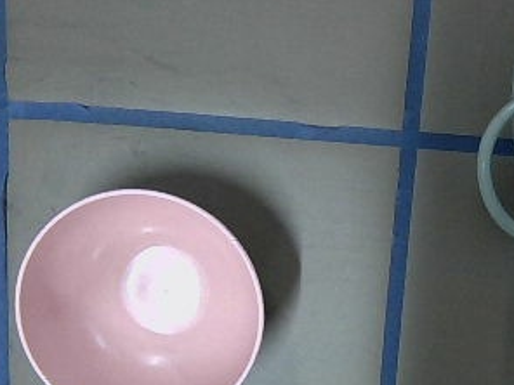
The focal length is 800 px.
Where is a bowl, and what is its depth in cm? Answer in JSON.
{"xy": [138, 288], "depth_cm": 48.0}
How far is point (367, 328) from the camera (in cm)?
49.0
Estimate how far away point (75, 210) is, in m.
0.425
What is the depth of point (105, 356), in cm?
47.3
